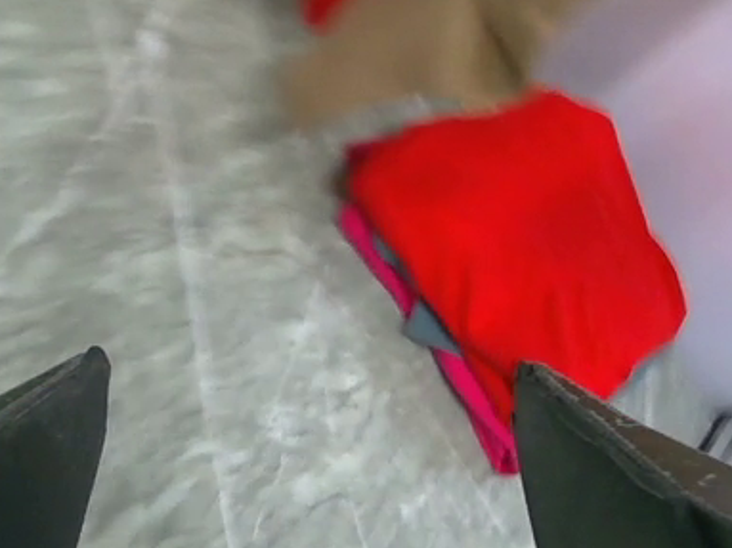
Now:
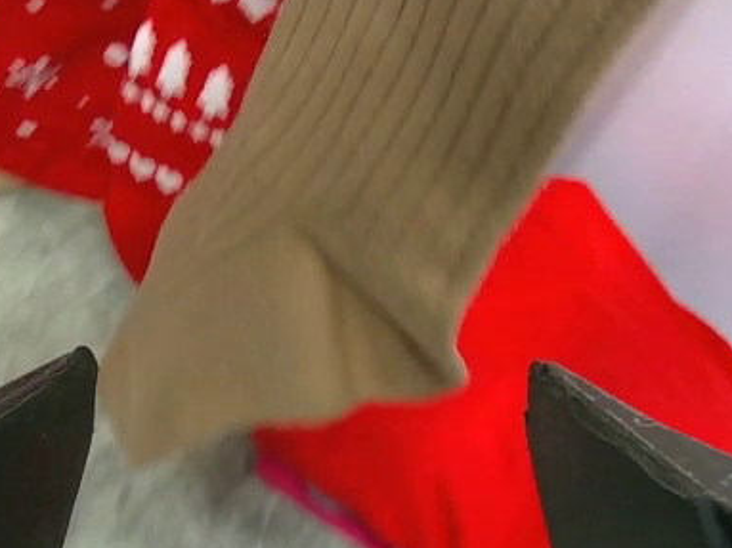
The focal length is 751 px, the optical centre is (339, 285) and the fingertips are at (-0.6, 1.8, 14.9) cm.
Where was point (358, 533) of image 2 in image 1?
[396, 283]
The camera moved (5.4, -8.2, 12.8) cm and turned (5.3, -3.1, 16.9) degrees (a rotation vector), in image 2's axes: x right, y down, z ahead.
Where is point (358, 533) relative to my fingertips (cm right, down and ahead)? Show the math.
In image 1: (396, 283)
Lens distortion: small
Without the rotation = (396, 283) rotated by (-5.3, 3.1, -16.9) degrees = (444, 329)
Shift in y = 329 - 533 = -204 px
Pixels from centre = 329 - 285 = 44 px
Depth = (focal length * move down - pixels from centre * move ahead) / shift = (751 * (-8.2) - 44 * 12.8) / (-204) = (-6158.2 - 563.2) / (-204) = -6721.4 / (-204) = 32.9 cm
Right of the camera = (x - centre x) * depth / focal length = (358 - 339) * 32.9 / 751 = 0.8 cm
Down from the camera = (y - centre y) * depth / focal length = (533 - 285) * 32.9 / 751 = 10.9 cm
From the fingertips = (right, down, depth) - fingertips = (0.8, 10.9, 32.9) - (-0.6, 1.8, 14.9) = (1.4, 9.1, 18.0) cm
Between the fingers? no
